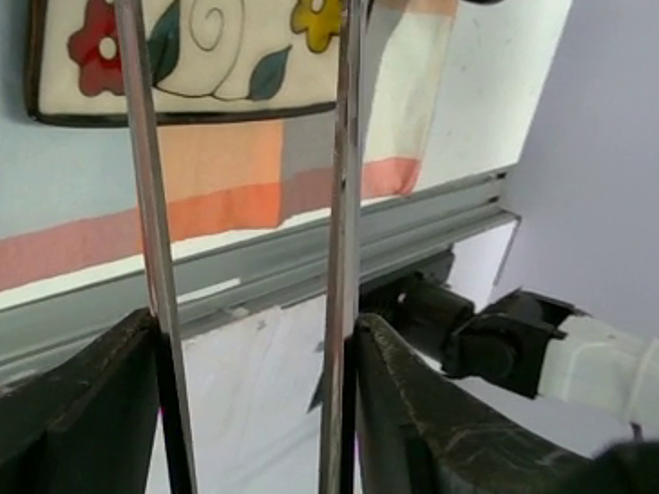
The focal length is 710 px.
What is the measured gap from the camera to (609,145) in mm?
807

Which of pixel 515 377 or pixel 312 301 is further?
pixel 515 377

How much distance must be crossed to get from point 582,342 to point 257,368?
0.247m

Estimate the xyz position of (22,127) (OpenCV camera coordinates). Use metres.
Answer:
(-0.115, -0.045, 0.259)

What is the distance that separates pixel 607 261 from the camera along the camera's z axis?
837 mm

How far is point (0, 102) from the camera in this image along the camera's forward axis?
248mm

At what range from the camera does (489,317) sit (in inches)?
22.79

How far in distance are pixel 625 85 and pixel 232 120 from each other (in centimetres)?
59.2

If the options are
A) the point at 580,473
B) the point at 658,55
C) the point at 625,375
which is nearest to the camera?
the point at 580,473

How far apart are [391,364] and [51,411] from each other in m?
0.050

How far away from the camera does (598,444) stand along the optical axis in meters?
0.859

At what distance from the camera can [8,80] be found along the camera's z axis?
247 mm

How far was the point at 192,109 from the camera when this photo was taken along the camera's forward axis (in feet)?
1.020

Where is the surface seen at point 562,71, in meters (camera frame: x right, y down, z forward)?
(0.261, -0.198, 0.817)

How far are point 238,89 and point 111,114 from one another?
0.076m

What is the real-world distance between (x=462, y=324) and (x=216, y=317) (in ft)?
0.817

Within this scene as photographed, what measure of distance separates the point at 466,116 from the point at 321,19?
27.9 cm

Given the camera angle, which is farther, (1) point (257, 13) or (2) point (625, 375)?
(2) point (625, 375)

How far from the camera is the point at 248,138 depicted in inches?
14.59

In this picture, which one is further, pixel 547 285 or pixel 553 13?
pixel 547 285

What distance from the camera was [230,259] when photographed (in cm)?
41.9

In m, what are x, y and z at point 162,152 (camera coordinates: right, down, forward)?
(-0.078, -0.044, 0.327)

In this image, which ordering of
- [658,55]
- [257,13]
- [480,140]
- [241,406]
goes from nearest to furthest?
[257,13] < [241,406] < [480,140] < [658,55]
